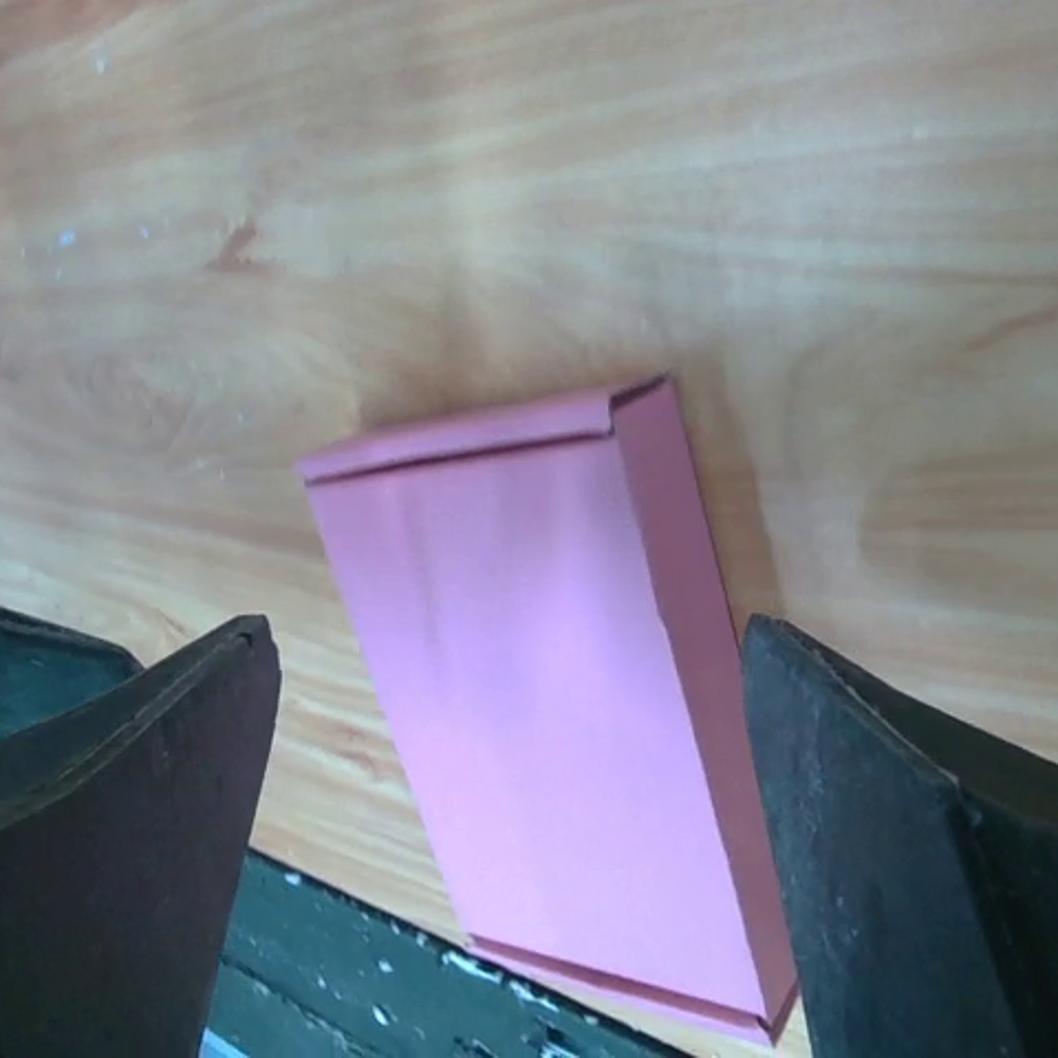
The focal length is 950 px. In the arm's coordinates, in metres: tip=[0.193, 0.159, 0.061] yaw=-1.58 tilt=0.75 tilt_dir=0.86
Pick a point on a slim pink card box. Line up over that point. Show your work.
Slim pink card box: at (508, 516)
Where the gripper would land: (569, 570)
Offset right in the picture ~ -0.014 m
Offset up in the picture ~ 0.007 m
Picture right, in the arm's axes = (cos(yaw), sin(yaw)) = (cos(-1.58), sin(-1.58)) = (-0.009, -1.000)
Picture up, in the arm's axes = (-sin(yaw), cos(yaw)) = (1.000, -0.009)
Move = offset right * picture right + offset up * picture up = -0.014 * (-0.009, -1.000) + 0.007 * (1.000, -0.009) = (0.007, 0.014) m
Target = tip + move = (0.193, 0.159) + (0.007, 0.014) = (0.200, 0.173) m
Distance to move = sqrt(0.007**2 + 0.014**2) = 0.016 m
Lined up before moving (within 0.02 m)? 0.016 < 0.02, so yes
